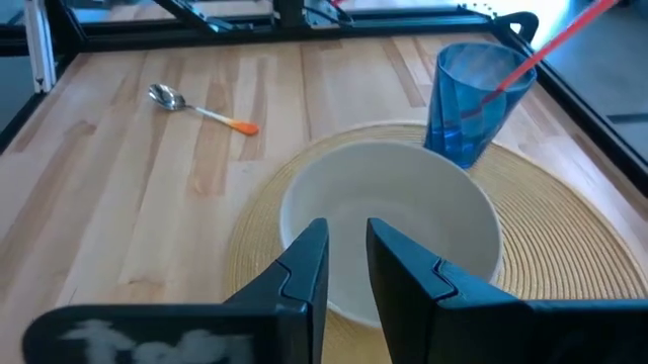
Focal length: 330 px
the spot at pixel <350, 116> vs the spot at pixel <286, 21>, which is further away
Answer: the spot at pixel <286, 21>
Find the depth of the spot at pixel <472, 64>.
Answer: roughly 0.344 meters
Would you say the spot at pixel <378, 75> or the spot at pixel <25, 183> is farther from the camera?
Answer: the spot at pixel <378, 75>
Between the spot at pixel <25, 183> and the spot at pixel <350, 116>, what's the distance?
Answer: roughly 0.385 meters
Give the depth of the spot at pixel <492, 19> relative to the camera.
Answer: roughly 0.580 meters
How far back from the lens is the spot at pixel <30, 257>?
Answer: roughly 0.304 meters
What is the Euclidean distance between the spot at pixel <378, 75> and the spot at pixel <30, 257>?
Answer: roughly 0.469 meters
Please give distance of the spot at pixel <492, 19> from the spot at pixel <286, 21>.
Answer: roughly 0.365 meters
